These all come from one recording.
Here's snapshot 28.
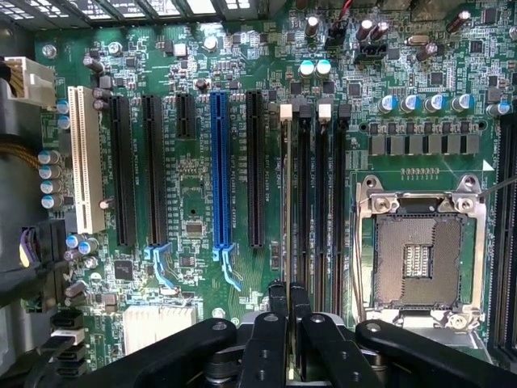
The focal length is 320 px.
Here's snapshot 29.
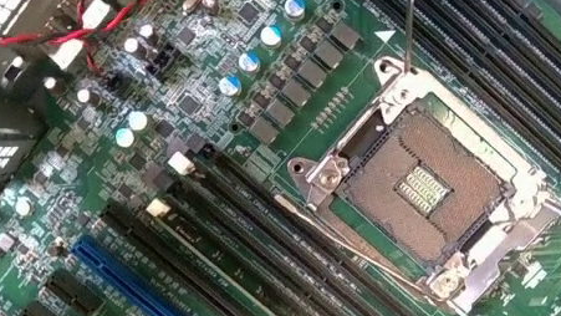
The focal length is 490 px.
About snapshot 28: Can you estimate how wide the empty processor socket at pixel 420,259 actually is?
4.8 cm
